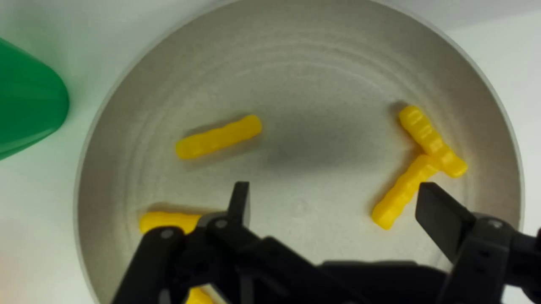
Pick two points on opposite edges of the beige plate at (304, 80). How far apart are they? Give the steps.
Physical span ≈ 22.9 cm
Edge pixels: (81, 161), (508, 119)
Span in the image = sqrt((508 - 81)^2 + (161 - 119)^2) = 429 px
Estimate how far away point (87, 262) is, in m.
0.17
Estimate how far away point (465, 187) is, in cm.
19.8
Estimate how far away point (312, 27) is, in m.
0.18
